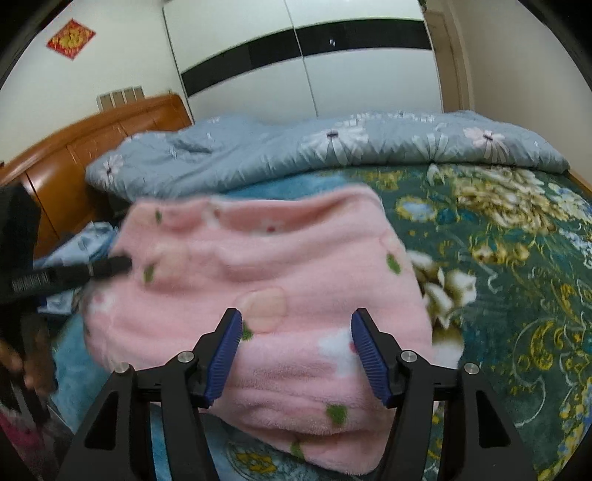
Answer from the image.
camera depth of the grey quilt located at (x=333, y=155) = 0.53 m.
camera depth of point (x=153, y=369) = 0.07 m.
camera depth of point (x=137, y=130) = 0.97 m.
camera depth of point (x=218, y=374) = 0.07 m.
camera depth of point (x=333, y=251) = 0.16 m.
camera depth of point (x=124, y=187) = 0.67 m.
